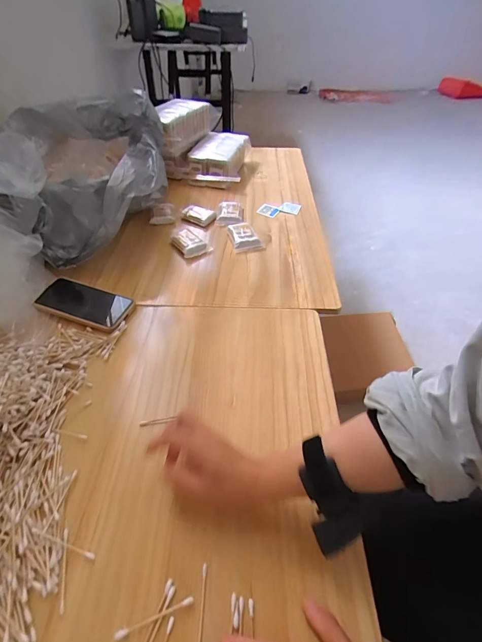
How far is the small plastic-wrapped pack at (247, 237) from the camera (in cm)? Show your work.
Endpoints: (227, 226), (264, 247)
Real span ≈ 9.4 cm
Span in pixels = √((264 - 227)² + (247 - 226)²) = 43 px
Focal length ≈ 340 px
Distance from the camera = focal length · real span / span in pixels = 340 · 9.4 / 43 = 74.3 cm
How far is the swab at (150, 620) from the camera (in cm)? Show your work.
Endpoints: (114, 638), (193, 598)
Real span ≈ 8.1 cm
Span in pixels = √((193 - 114)² + (638 - 598)²) = 89 px
Distance from the camera = focal length · real span / span in pixels = 340 · 8.1 / 89 = 30.9 cm
